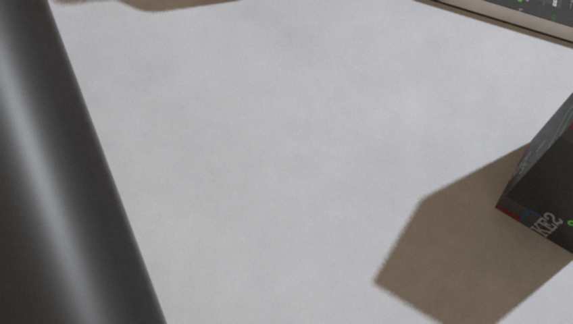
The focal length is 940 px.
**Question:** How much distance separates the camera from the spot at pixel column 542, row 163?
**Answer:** 61.4 cm.

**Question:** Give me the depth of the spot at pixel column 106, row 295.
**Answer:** 24.0 cm.

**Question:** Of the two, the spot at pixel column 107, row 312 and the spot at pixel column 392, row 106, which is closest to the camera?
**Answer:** The spot at pixel column 107, row 312.

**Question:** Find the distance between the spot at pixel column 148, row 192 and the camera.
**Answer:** 66.4 cm.

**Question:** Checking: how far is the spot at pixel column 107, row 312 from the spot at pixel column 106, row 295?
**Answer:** 0.4 cm.

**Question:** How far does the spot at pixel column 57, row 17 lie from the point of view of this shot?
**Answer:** 71.1 cm.

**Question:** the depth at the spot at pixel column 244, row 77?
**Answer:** 71.1 cm.

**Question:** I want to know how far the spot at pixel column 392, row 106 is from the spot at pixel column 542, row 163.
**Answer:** 14.1 cm.

